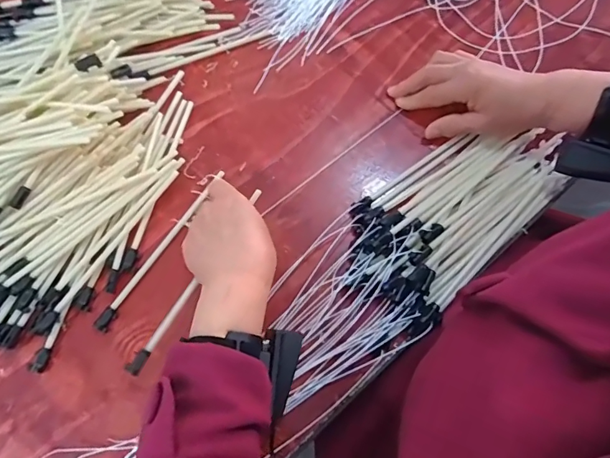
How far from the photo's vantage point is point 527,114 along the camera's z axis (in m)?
0.424

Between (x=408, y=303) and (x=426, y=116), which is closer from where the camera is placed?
(x=408, y=303)

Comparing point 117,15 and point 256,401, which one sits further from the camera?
point 117,15

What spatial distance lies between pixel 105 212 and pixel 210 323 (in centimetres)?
19.9

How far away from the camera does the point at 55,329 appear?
42.3 centimetres

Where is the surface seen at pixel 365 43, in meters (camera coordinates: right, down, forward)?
(0.072, -0.222, 0.519)

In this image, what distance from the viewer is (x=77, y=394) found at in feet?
1.351

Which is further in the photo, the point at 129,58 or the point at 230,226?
the point at 129,58

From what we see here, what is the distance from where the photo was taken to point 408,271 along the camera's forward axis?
41.6cm

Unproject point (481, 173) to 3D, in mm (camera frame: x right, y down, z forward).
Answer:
(188, -59, 463)

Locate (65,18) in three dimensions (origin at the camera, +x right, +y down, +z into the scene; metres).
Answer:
(-0.272, -0.240, 0.494)

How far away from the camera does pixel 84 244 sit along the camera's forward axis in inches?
17.15

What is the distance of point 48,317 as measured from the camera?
16.20 inches

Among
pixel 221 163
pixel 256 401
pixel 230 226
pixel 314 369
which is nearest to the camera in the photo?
pixel 256 401

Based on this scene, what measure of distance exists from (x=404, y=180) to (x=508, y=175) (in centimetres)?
10.9

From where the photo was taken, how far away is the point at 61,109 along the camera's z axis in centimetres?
41.8

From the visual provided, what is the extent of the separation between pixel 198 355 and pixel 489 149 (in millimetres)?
356

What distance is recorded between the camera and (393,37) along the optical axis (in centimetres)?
52.1

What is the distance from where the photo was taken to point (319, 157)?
48.3 cm

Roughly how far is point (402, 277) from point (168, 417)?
233mm

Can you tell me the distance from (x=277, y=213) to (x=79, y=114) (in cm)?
21.5

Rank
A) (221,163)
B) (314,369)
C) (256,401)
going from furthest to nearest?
(221,163) → (314,369) → (256,401)

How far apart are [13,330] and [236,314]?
0.248 meters
